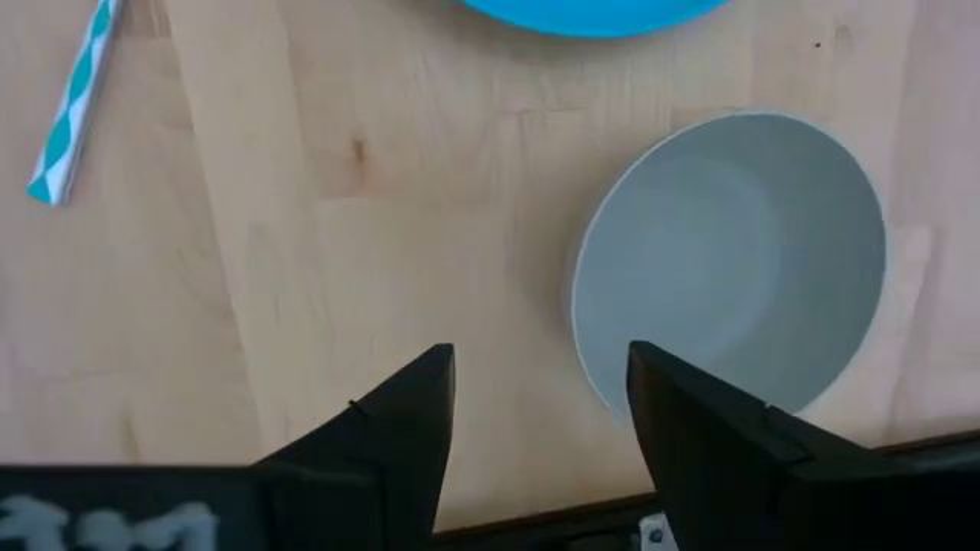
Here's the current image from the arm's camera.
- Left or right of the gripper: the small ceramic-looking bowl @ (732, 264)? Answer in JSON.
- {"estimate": "right"}
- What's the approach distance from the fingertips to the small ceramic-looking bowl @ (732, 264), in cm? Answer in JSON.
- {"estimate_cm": 16.7}
